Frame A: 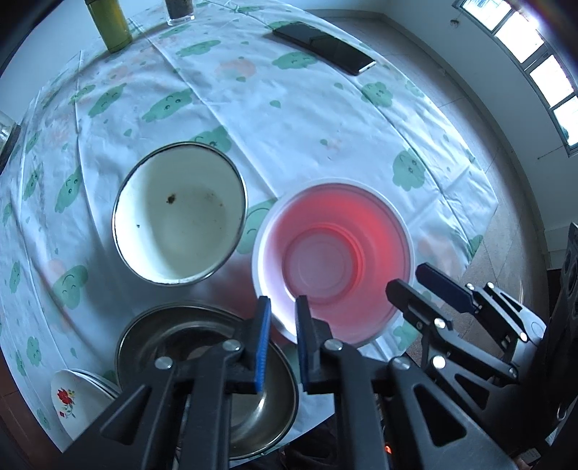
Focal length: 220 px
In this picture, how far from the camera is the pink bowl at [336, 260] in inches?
Approximately 7.4in.
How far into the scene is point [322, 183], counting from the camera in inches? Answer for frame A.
Approximately 5.4in.
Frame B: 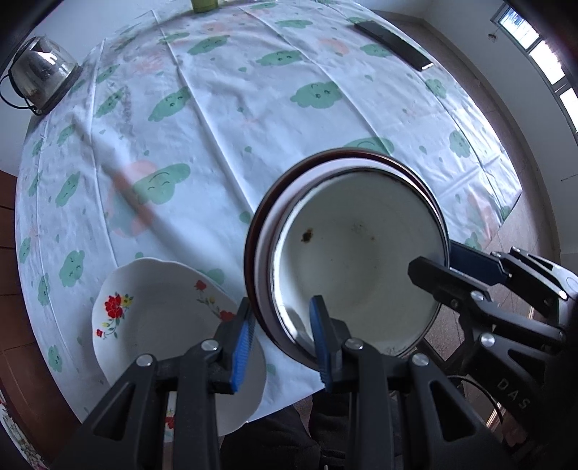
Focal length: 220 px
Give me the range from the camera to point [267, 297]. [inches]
Approximately 3.9in.
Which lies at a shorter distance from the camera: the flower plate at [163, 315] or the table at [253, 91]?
The flower plate.
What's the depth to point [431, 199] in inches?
Approximately 4.2in.
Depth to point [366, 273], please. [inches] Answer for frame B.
Approximately 5.8in.
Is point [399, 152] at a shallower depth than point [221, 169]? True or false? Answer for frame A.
False.
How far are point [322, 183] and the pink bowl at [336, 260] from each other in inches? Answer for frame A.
Approximately 3.0in.
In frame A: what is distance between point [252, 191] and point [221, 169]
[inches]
Approximately 1.7in.
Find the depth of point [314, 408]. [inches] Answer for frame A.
Approximately 6.7in.
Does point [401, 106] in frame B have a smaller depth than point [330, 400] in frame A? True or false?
False.
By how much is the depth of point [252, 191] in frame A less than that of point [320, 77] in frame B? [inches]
1.3in.
